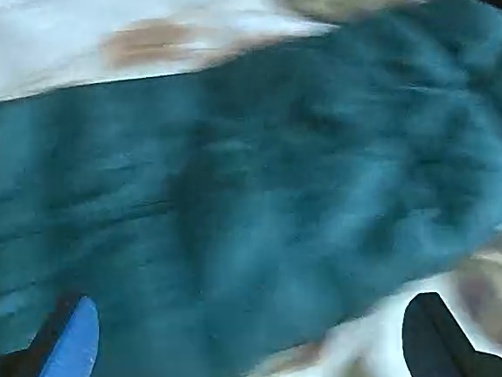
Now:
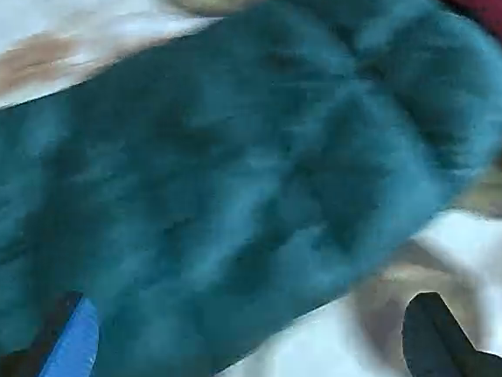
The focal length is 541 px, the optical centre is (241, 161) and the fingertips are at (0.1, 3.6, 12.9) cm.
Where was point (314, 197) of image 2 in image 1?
[429, 183]
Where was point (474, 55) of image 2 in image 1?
out of view
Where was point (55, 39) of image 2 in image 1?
[172, 25]
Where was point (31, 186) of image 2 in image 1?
[173, 151]
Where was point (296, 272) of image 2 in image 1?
[411, 244]
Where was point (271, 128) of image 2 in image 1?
[394, 122]
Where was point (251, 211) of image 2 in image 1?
[377, 189]
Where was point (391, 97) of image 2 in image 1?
[495, 108]
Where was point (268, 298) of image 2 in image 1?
[389, 263]
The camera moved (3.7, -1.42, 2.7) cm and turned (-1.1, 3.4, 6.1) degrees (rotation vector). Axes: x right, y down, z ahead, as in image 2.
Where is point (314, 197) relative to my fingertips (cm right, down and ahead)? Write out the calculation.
Match in image 1: (429, 183)
Lens distortion: too large to triangulate
Estimated depth ≈ 17.5 cm
Right of the camera = (x - centre x) * depth / focal length = (314 - 241) * 17.5 / 541 = 2.4 cm
Down from the camera = (y - centre y) * depth / focal length = (197 - 161) * 17.5 / 541 = 1.2 cm
From the fingertips = (right, down, depth) - fingertips = (2.4, 1.2, 17.5) - (0.1, 3.6, 12.9) = (2.3, -2.4, 4.6) cm
Is that point where the fingertips would close? no
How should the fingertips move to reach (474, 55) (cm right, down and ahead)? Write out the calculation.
Match in image 1: out of view, so can't triangulate
Estimated depth ≈ 19.0 cm
Right of the camera ≈ 8.9 cm
Down from the camera ≈ -4.0 cm
From the fingertips = (right, down, depth) - fingertips = (8.9, -4.0, 19.0) - (0.1, 3.6, 12.9) = (8.8, -7.6, 6.1) cm
Is that point where the fingertips would close? no
